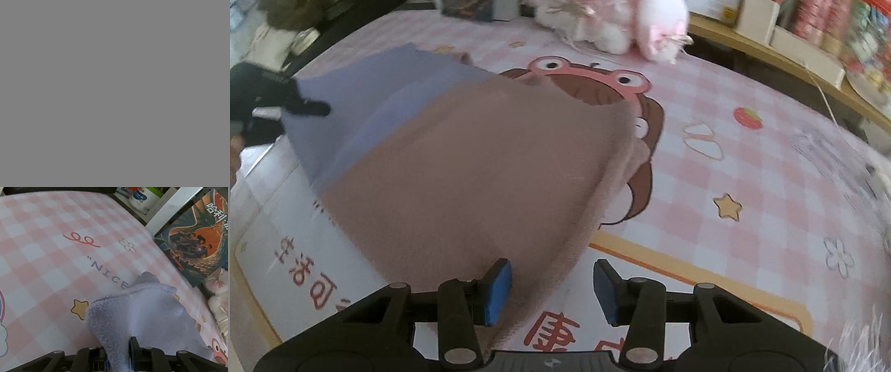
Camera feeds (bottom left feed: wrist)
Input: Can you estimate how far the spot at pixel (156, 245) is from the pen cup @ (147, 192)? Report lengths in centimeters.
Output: From the pen cup @ (147, 192) to the spot at pixel (156, 245) it is 20.0 cm.
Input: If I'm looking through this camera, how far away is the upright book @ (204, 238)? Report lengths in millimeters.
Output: From the viewpoint of this photo, the upright book @ (204, 238) is 343 mm away.
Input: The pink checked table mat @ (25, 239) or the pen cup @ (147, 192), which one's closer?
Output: The nearer to the camera, of the pen cup @ (147, 192) and the pink checked table mat @ (25, 239), is the pink checked table mat.
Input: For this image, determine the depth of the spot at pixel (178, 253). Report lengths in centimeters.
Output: The spot at pixel (178, 253) has a depth from the camera of 38.4 cm.
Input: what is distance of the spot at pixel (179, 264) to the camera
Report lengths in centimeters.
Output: The spot at pixel (179, 264) has a depth from the camera of 38.2 cm.
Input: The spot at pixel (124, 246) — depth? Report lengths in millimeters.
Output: The estimated depth of the spot at pixel (124, 246) from the camera is 315 mm.
